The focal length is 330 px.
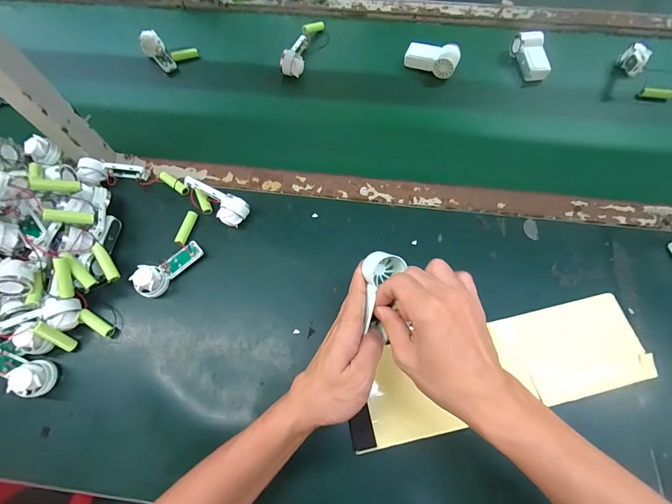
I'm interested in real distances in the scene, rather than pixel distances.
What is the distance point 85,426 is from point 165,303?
0.547ft

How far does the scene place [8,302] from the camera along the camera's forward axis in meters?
0.415

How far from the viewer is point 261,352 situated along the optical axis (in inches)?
16.38

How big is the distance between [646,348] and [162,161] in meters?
0.741

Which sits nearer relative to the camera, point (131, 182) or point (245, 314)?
point (245, 314)

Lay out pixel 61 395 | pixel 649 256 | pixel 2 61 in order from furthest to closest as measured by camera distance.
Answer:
pixel 649 256 → pixel 61 395 → pixel 2 61

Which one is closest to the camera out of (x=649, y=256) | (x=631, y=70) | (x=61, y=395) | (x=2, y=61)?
(x=2, y=61)

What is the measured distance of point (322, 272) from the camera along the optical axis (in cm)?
44.8

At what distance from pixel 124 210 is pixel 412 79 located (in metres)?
0.546

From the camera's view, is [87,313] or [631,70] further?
[631,70]

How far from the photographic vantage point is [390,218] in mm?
483

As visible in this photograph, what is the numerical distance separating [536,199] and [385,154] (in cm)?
29.9

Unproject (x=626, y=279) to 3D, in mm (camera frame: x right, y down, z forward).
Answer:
(391, 36, 444)

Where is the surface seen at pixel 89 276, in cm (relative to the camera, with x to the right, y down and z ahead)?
(-31.6, 3.2, 42.2)

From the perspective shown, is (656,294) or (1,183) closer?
(1,183)

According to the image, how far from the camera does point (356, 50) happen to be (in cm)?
64.4

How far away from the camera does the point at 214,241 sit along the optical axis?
0.475 meters

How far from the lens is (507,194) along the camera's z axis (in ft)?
1.634

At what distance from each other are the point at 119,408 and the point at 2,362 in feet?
0.502

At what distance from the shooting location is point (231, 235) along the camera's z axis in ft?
1.569

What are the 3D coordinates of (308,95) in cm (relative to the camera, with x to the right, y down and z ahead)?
(-5.4, -30.7, 64.7)

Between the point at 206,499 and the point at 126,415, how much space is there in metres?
0.174

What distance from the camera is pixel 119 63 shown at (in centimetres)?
60.1
